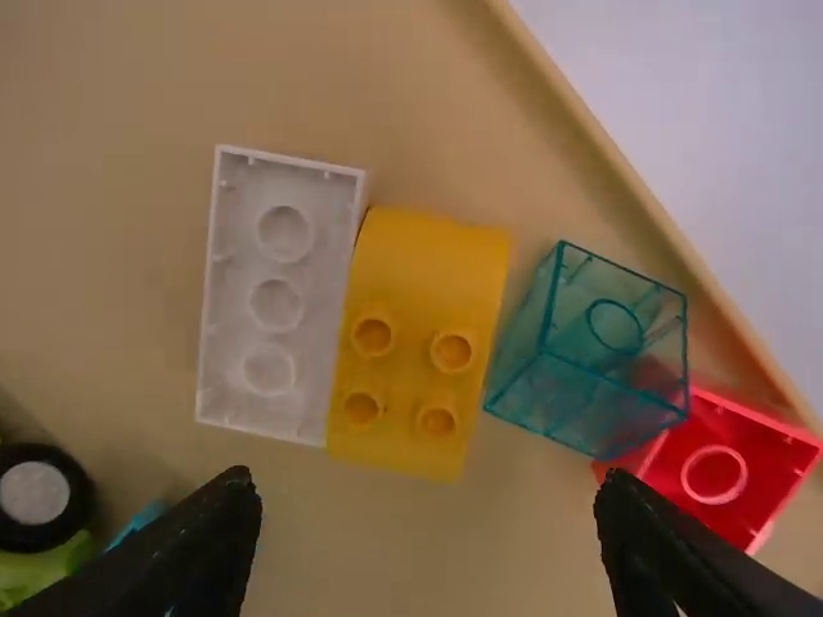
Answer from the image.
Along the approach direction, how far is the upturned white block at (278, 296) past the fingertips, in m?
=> I'd say 0.032 metres.
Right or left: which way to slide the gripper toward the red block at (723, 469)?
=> Right for the red block at (723, 469).
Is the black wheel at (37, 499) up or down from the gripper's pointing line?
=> For pointing at the black wheel at (37, 499), the required vertical shift in the gripper's own frame is down.
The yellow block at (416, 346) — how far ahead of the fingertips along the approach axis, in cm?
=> 1.9 centimetres or so.
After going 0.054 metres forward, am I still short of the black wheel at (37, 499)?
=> no
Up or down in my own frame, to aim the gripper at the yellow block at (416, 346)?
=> In the gripper's own frame, pointing straight at the yellow block at (416, 346) requires the gripper to move up.
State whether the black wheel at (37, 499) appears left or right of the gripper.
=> The answer is left.
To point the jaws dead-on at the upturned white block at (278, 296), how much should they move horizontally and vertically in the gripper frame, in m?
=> Move 0.032 metres to the left and 0.027 metres up.
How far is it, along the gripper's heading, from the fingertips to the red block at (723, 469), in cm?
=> Close to 1.0 centimetres.
